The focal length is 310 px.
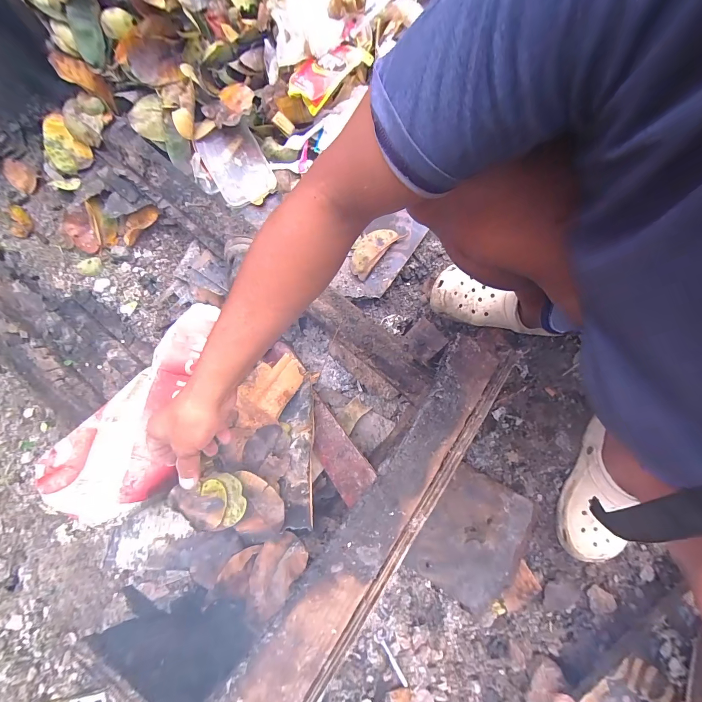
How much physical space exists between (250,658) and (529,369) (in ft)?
1.992

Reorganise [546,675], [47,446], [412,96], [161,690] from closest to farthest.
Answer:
[412,96]
[161,690]
[546,675]
[47,446]

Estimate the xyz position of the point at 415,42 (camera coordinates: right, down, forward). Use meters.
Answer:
(0.041, -0.194, 0.195)

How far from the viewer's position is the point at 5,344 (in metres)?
0.592

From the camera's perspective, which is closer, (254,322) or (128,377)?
(254,322)

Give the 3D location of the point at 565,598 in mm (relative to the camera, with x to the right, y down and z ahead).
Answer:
(383, 441, 553)

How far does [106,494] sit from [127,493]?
0.086 feet

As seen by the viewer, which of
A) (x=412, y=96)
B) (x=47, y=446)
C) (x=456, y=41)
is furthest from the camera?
(x=47, y=446)

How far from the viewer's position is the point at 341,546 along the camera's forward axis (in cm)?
31.0

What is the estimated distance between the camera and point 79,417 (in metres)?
0.566

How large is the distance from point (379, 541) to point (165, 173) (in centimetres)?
78.3

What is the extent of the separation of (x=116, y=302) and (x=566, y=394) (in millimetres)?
978

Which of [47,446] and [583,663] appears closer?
[583,663]

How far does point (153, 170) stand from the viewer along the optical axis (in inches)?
26.13

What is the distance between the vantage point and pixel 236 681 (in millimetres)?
273

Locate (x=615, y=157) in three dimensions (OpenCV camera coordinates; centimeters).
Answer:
(13.6, -9.9, 15.9)

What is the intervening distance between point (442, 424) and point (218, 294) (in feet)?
1.703

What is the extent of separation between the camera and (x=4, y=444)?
2.109 feet

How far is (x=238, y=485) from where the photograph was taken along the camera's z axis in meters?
0.416

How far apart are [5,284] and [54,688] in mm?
771

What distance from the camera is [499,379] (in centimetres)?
38.0

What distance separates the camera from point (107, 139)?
0.675 m

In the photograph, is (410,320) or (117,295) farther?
(117,295)
